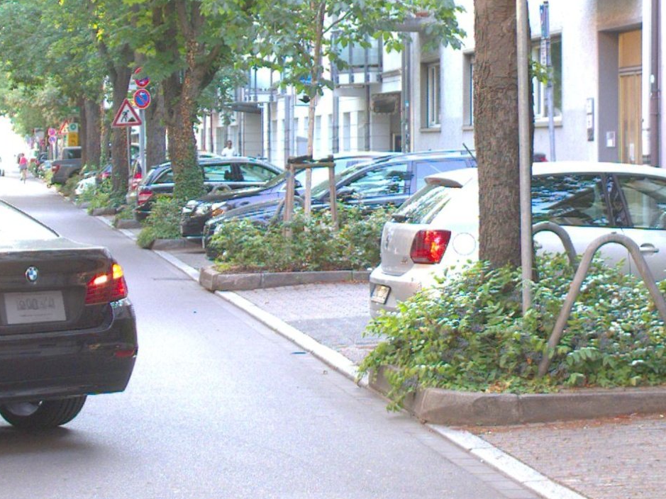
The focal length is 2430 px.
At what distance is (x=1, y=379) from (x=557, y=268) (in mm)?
4619

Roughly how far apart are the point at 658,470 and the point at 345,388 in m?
4.71

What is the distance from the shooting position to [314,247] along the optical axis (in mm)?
28327

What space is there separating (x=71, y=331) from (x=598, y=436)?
120 inches

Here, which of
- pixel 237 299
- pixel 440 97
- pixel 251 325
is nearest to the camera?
pixel 251 325

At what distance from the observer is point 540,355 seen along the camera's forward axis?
1435 cm

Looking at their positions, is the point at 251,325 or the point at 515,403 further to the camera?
the point at 251,325

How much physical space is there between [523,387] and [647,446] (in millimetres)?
1446

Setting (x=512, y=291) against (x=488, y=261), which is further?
(x=488, y=261)

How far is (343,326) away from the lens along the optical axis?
21934 millimetres

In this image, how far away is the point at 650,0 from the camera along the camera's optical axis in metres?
35.7

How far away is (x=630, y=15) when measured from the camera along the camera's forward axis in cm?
3685

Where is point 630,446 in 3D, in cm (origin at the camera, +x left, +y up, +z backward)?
(-159, -104, -1304)

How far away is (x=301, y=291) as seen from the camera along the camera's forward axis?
27.1m

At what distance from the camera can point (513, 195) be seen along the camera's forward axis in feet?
50.2

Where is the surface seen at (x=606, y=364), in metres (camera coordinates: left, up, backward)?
(-1.59, -0.67, -14.21)

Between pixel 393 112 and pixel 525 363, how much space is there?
45450 mm

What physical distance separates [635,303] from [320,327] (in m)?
6.14

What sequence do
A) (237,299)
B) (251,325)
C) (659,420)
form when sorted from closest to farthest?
(659,420) < (251,325) < (237,299)

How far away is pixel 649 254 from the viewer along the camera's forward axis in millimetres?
17413

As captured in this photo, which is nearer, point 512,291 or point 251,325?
point 512,291

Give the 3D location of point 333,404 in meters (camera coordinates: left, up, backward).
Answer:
(0.00, -0.97, -15.41)

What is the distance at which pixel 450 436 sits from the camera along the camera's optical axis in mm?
13879
